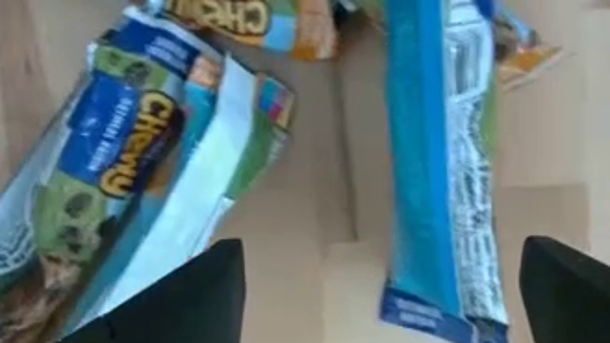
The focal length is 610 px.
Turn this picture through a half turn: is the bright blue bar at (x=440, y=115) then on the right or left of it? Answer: left
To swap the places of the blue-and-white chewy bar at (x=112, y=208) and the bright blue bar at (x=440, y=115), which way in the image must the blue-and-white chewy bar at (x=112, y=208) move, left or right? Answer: right
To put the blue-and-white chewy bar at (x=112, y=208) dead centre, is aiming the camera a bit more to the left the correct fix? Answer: yes
